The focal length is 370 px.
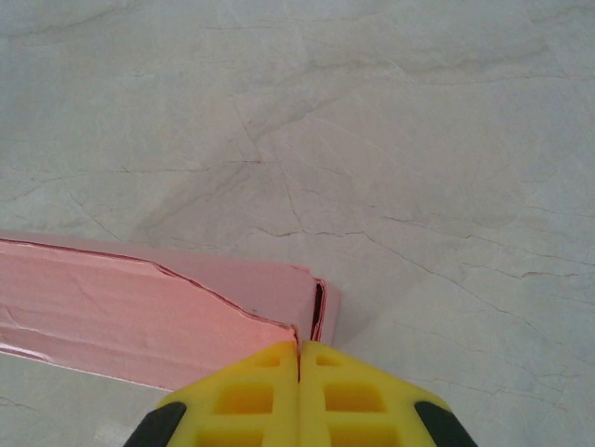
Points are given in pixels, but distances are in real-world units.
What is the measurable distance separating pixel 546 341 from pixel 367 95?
0.586 feet

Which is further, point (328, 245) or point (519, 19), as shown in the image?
point (519, 19)

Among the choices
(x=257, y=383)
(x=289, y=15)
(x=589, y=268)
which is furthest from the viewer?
(x=289, y=15)

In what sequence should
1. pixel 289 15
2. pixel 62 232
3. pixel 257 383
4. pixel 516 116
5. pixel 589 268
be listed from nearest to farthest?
pixel 257 383
pixel 589 268
pixel 516 116
pixel 62 232
pixel 289 15

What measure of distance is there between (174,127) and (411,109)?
0.540ft

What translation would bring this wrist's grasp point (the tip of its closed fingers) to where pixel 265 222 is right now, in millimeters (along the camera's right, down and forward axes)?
(-19, -37, 139)

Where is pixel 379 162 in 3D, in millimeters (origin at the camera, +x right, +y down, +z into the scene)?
(55, -39, 231)

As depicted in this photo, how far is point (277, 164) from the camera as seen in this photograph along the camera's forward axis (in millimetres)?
242

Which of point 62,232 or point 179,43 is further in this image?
point 179,43

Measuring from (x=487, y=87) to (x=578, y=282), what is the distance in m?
0.129

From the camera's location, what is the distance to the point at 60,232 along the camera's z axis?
25.3 centimetres

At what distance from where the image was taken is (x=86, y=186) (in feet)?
0.851

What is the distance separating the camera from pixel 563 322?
191mm

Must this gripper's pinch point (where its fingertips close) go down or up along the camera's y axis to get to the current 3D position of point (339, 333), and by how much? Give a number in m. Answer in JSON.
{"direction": "down", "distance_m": 0.027}

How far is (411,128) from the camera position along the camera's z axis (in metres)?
0.234

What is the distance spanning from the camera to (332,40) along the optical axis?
26.2 centimetres

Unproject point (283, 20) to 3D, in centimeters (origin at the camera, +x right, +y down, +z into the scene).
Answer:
(-0.8, -15.4, 27.4)

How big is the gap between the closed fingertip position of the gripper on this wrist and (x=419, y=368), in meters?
0.129

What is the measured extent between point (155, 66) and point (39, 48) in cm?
11.3

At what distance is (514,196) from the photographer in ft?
0.698

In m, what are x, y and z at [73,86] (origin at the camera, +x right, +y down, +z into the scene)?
(-0.174, -0.110, 0.288)

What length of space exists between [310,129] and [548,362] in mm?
189

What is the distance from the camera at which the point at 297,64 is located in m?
0.261

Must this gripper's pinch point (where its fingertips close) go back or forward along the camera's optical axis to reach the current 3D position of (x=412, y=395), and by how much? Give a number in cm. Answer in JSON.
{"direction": "back", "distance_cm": 2.7}

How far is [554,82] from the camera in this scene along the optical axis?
229mm

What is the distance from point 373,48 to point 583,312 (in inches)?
8.09
